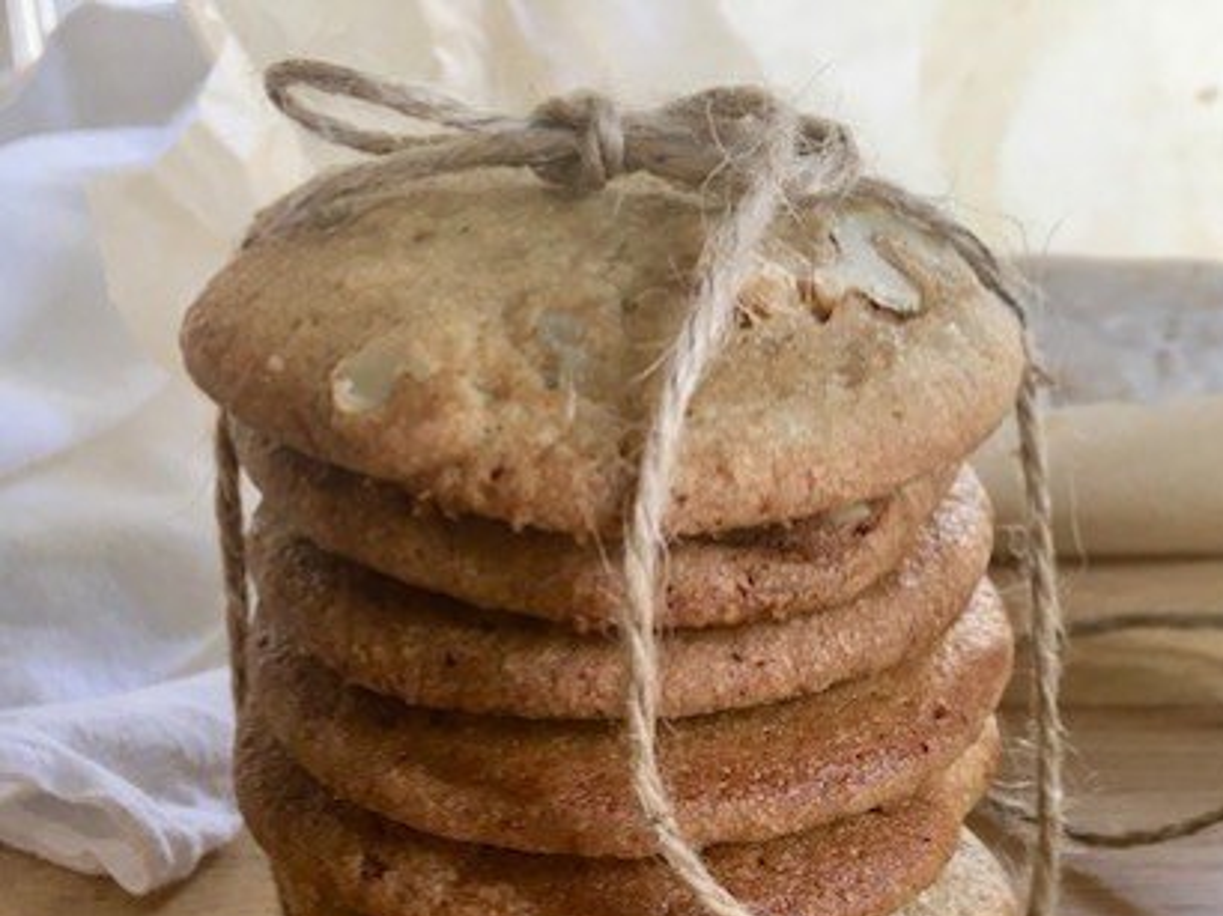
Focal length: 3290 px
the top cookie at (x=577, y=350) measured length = 7.4cm.
